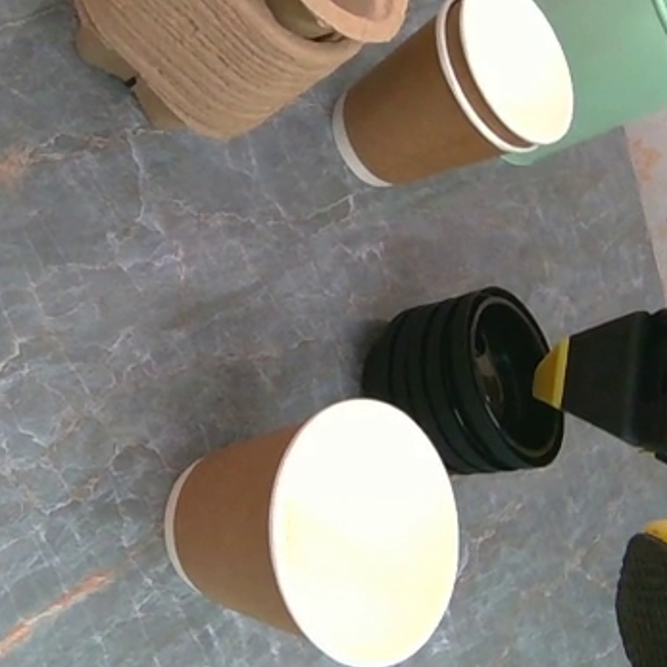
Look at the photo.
**If a visual-servo error is the lid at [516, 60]'s pixel position minus the kraft cup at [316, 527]'s, does the x part of that error point left or right?**
right

**Suppose the lid is pushed on its left side, camera view. Does it slide toward the kraft cup?**
no

**If a fog effect that thickens with distance were added to this image, which of the lid or the kraft cup would stay more clearly visible?**
the kraft cup

**Which would a tape measure from the camera show a bigger reading for, the lid or the kraft cup?**
the lid

